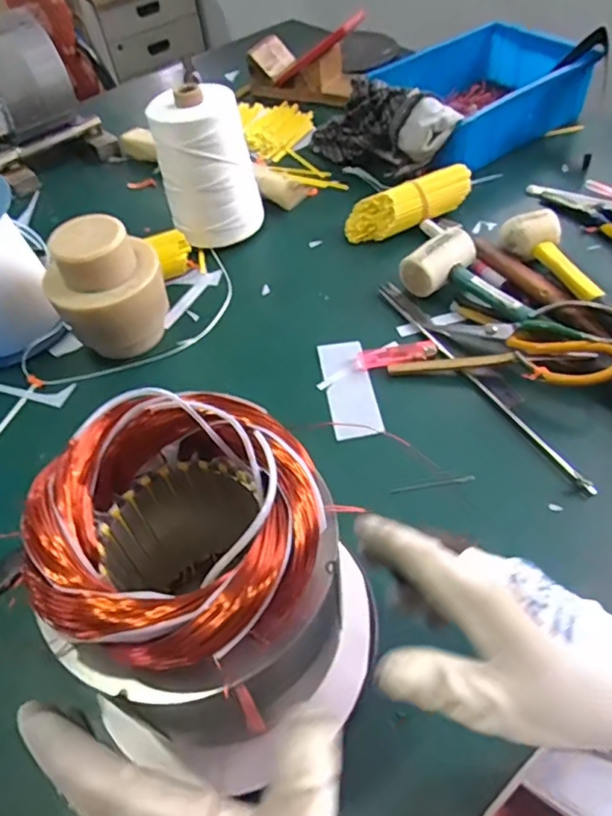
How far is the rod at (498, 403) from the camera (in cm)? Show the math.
Edge pixels: (380, 286), (597, 491)
Real size ≈ 28.5 cm
Size in pixels = √((597 - 380)² + (491 - 286)²) = 299 px
Focal length ≈ 580 px
Distance from the camera = focal length × real size / size in pixels = 580 × 28.5 / 299 = 55.3 cm
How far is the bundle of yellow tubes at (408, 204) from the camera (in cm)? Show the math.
Edge pixels: (343, 232), (471, 178)
Real size ≈ 16.9 cm
Size in pixels = √((471 - 343)² + (232 - 178)²) = 139 px
Distance from the camera = focal length × real size / size in pixels = 580 × 16.9 / 139 = 70.5 cm
